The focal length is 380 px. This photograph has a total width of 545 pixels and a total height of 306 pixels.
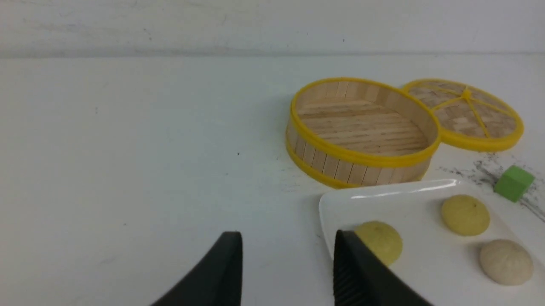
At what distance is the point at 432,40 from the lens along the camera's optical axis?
0.916 m

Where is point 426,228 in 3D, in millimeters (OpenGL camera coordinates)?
(186, -86, -471)

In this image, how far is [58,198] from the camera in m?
0.455

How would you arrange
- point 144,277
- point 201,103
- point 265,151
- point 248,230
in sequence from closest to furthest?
point 144,277
point 248,230
point 265,151
point 201,103

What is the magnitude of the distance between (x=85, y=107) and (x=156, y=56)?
9.22 inches

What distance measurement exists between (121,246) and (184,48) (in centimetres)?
50.4

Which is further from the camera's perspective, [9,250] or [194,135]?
[194,135]

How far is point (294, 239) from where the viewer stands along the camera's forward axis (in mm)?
442

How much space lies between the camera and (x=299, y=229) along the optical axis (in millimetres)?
455

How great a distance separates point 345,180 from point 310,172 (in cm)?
5.0

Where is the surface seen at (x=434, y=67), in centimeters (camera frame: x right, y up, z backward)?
(35.4, 20.0, -85.4)

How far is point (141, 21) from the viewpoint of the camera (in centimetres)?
74.6

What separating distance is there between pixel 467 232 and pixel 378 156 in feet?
0.441

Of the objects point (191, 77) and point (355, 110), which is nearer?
point (355, 110)

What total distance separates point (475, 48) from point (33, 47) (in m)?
0.981

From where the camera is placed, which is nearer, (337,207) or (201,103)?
(337,207)

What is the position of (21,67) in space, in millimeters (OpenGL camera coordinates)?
(-441, 158, -672)

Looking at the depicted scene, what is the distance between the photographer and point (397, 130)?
23.16 inches

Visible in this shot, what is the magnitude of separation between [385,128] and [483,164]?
0.163m

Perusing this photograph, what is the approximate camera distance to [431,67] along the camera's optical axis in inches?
33.57

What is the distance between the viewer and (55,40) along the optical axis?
73.0cm

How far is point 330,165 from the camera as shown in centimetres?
50.0

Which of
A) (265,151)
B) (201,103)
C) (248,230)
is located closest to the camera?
(248,230)
